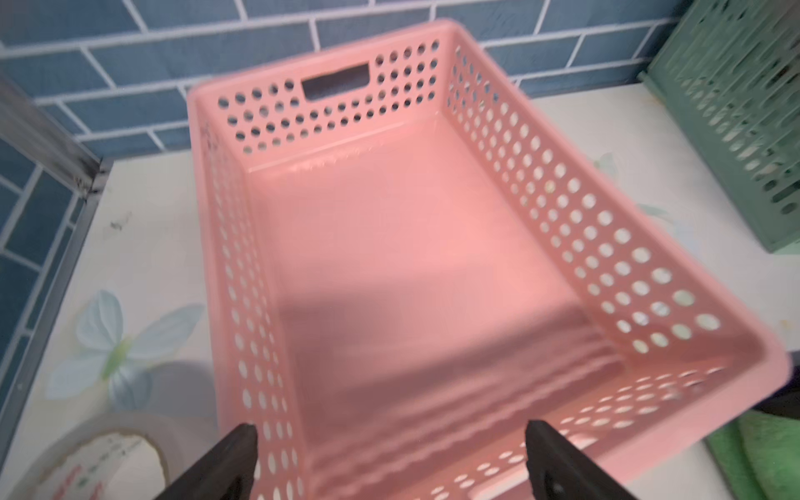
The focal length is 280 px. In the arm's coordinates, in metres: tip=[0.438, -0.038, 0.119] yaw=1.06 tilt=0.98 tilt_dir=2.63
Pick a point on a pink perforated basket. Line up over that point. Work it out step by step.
Pink perforated basket: at (649, 277)
Spot straight below the gripper: (395, 421)
Offset right in the image ~ 0.153 m
Offset up in the image ~ 0.069 m
Image right, in the arm's axes = (cos(yaw), sin(yaw)) = (cos(1.06), sin(1.06)) = (0.489, 0.872)
Image up, in the arm's axes = (-sin(yaw), cos(yaw)) = (-0.872, 0.489)
Move = offset right * image right + offset up * image up = 0.153 * (0.489, 0.872) + 0.069 * (-0.872, 0.489) = (0.015, 0.167) m
New position = tip + move = (0.438, -0.038) + (0.015, 0.167) = (0.453, 0.129) m
Length of the move = sqrt(0.015**2 + 0.167**2) = 0.168 m
Lined up before moving (within 0.02 m)? 0.168 >= 0.02, so no
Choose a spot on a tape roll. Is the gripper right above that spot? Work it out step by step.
Tape roll: at (100, 458)
Spot straight below the gripper: (395, 421)
Offset right in the image ~ -0.184 m
Offset up in the image ~ -0.018 m
Image right, in the arm's axes = (cos(yaw), sin(yaw)) = (cos(1.06), sin(1.06)) = (0.489, 0.872)
Image up, in the arm's axes = (-sin(yaw), cos(yaw)) = (-0.872, 0.489)
Move = offset right * image right + offset up * image up = -0.184 * (0.489, 0.872) + (-0.018) * (-0.872, 0.489) = (-0.074, -0.169) m
New position = tip + move = (0.438, -0.038) + (-0.074, -0.169) = (0.364, -0.207) m
Length of the move = sqrt((-0.074)**2 + (-0.169)**2) = 0.184 m
Lined up (within 0.02 m)? 0.184 >= 0.02, so no
